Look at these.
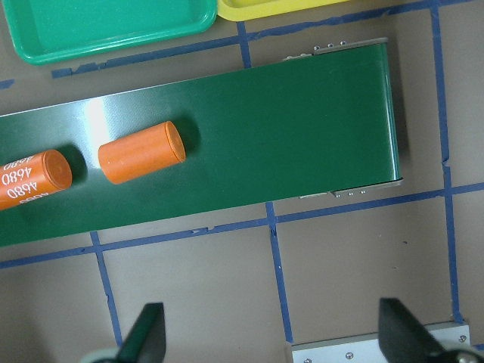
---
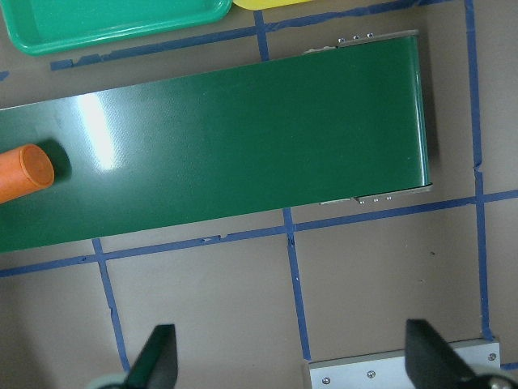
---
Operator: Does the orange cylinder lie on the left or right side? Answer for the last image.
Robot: left
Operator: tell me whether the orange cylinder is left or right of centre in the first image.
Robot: left
